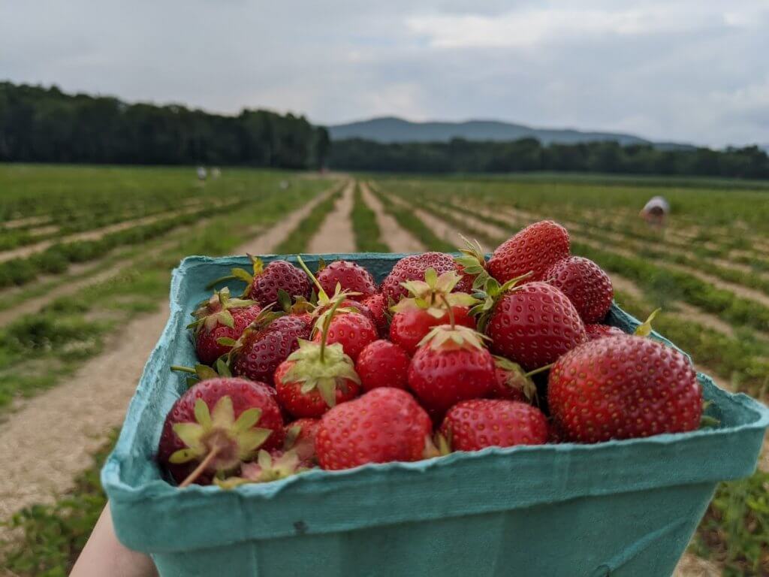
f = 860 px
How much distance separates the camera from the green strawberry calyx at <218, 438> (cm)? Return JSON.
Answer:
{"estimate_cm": 21}
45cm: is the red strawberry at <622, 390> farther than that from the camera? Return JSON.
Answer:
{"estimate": false}
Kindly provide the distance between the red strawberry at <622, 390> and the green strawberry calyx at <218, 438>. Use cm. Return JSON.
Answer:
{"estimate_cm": 10}
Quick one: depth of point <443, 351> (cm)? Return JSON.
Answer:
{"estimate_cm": 22}
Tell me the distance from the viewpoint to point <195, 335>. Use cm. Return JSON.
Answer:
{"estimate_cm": 24}
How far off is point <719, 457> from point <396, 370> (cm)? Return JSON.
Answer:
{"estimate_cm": 8}
